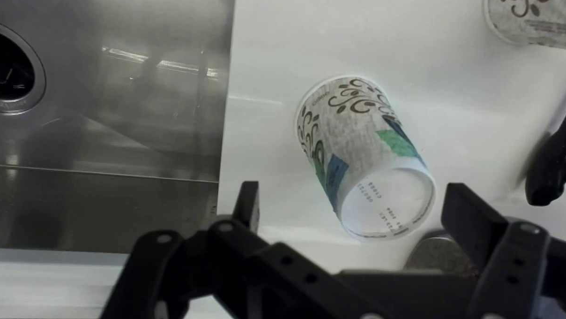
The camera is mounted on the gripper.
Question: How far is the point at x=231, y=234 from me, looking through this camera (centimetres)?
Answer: Looks like 11.1 cm.

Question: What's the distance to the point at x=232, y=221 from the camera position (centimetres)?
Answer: Close to 11.8 cm.

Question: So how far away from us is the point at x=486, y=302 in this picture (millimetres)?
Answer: Roughly 74 mm from the viewpoint.

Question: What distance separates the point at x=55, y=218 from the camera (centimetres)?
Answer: 41.4 cm, roughly.

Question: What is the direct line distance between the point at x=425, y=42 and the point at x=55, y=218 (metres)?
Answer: Straight line: 0.442 m.

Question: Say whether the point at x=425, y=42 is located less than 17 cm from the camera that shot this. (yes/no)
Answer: no

